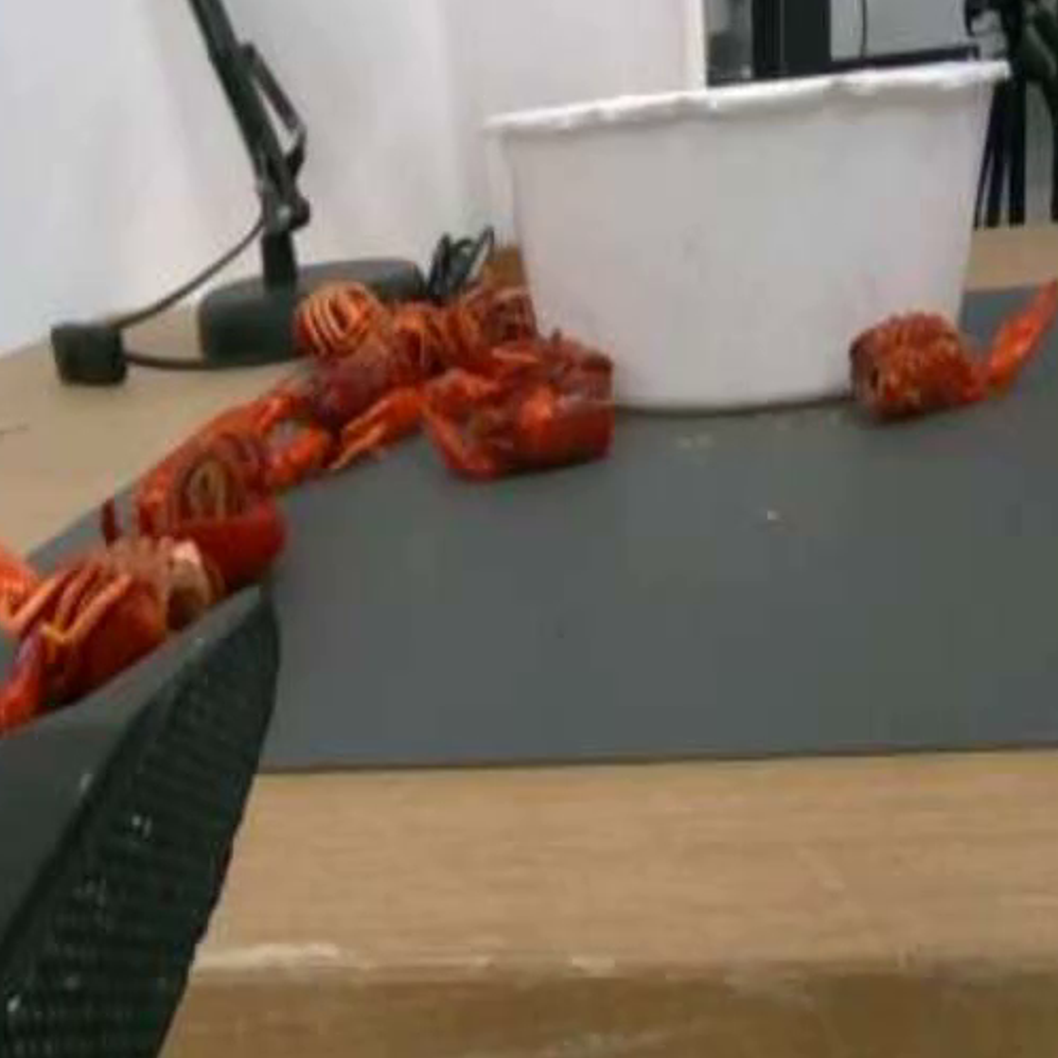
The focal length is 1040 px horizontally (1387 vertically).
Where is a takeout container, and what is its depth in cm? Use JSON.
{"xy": [717, 234], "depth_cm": 37.7}
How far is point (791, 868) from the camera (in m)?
0.177
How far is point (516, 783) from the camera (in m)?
0.208
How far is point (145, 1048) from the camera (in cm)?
9.0
